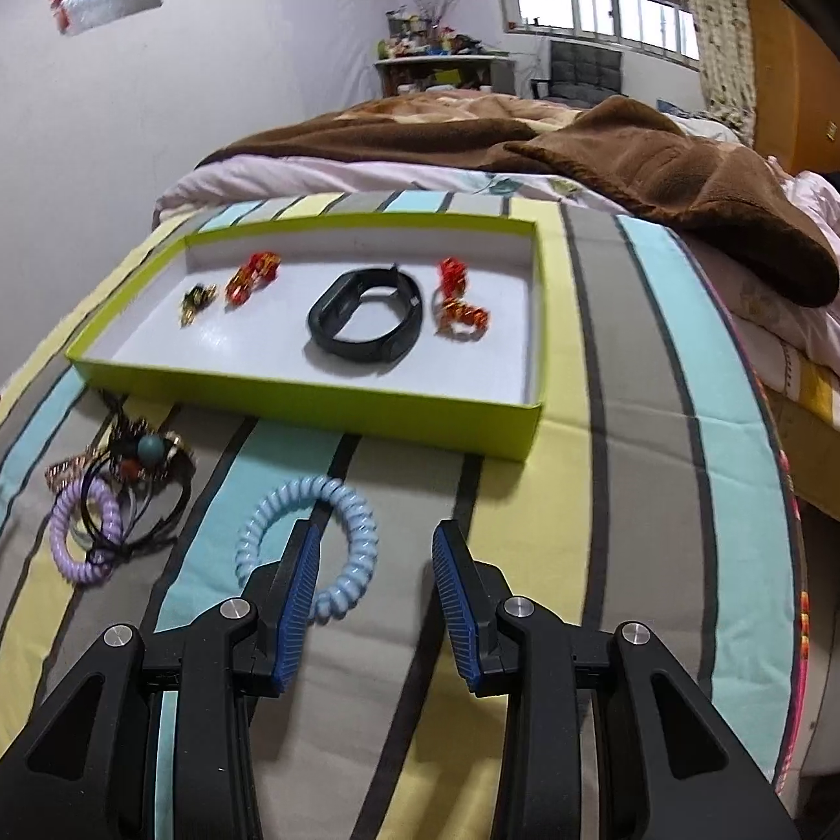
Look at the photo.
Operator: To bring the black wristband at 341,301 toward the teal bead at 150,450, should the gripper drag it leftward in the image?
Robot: Yes
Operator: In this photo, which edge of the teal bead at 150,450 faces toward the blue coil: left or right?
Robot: Right
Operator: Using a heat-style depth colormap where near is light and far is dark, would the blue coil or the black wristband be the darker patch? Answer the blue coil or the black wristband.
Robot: The black wristband
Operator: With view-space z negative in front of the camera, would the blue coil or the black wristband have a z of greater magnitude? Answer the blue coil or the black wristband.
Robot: The black wristband
